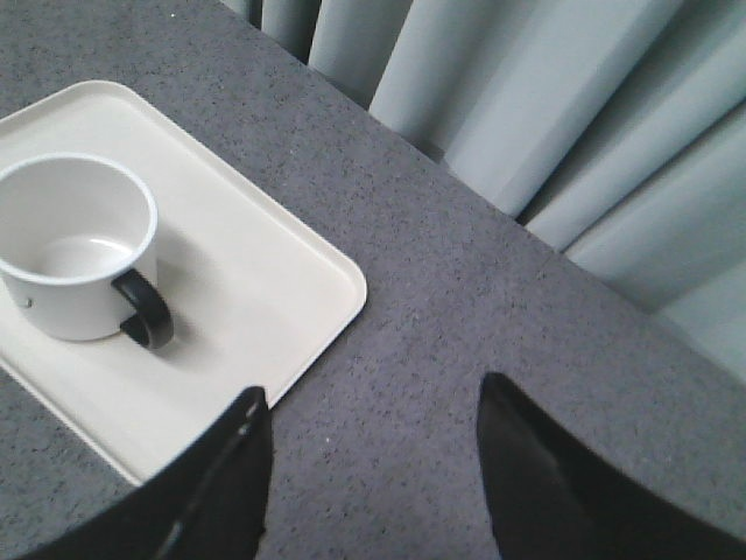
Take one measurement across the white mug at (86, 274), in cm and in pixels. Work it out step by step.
Actual size ≈ 11.6 cm
Opposite edges: (86, 154), (86, 340)
Size in pixels = 340 - 154 = 186 px
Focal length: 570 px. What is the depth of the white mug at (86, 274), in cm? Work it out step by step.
Distance from the camera = focal length * actual size / size in pixels = 570 * 11.6 / 186 = 35.5 cm
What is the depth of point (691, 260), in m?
0.50
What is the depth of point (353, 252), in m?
0.48
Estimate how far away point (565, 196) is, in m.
0.51
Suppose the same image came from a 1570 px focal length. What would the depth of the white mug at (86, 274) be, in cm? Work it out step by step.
Distance from the camera = focal length * actual size / size in pixels = 1570 * 11.6 / 186 = 97.9 cm
